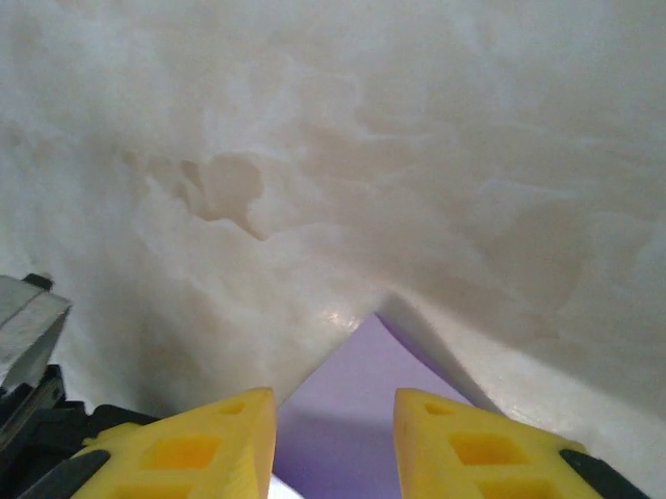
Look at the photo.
the surface at (129, 205) depth value (inches):
7
the surface at (118, 382) range from camera (inches):
8
farther from viewpoint the surface at (134, 465) vs the surface at (600, 212):
surface at (600, 212)
depth to the surface at (68, 327) (inches):
9
distance from camera to the surface at (610, 397) (inches):
4
the surface at (215, 94) depth value (inches):
6
the surface at (129, 205) ↔ the surface at (610, 397) distance (inches):
7
